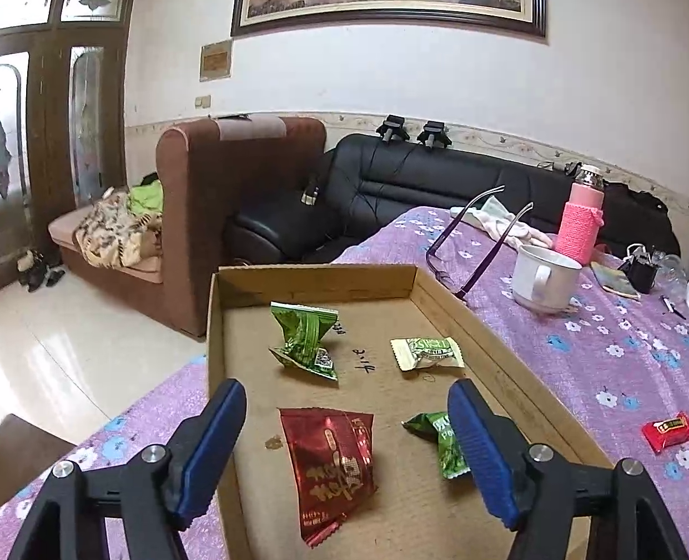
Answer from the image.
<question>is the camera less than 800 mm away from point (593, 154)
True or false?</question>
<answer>False</answer>
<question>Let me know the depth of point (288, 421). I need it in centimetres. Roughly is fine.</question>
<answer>15 cm.</answer>
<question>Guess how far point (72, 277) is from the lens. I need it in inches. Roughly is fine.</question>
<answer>About 75 in.</answer>
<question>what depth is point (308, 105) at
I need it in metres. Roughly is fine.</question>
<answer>1.87 m from the camera.</answer>
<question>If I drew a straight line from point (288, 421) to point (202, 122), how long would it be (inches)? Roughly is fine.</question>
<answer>It's about 50 in.</answer>
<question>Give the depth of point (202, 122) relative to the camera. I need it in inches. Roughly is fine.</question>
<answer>It's 44 in away.</answer>
